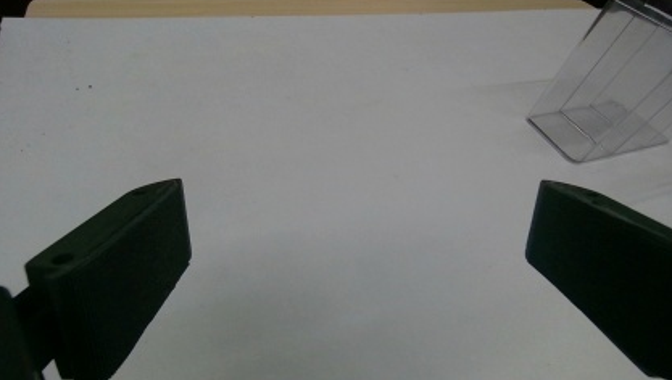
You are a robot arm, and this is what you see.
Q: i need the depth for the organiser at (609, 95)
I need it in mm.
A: 256 millimeters.
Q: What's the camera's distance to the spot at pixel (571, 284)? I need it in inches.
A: Around 3.3 inches.
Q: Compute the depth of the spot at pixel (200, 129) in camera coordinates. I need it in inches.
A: 9.5 inches or so.
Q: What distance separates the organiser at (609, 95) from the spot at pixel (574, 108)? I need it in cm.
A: approx 2.7 centimeters
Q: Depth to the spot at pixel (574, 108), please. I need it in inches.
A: About 11.1 inches from the camera.
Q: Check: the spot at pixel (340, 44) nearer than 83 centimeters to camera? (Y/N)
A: Y
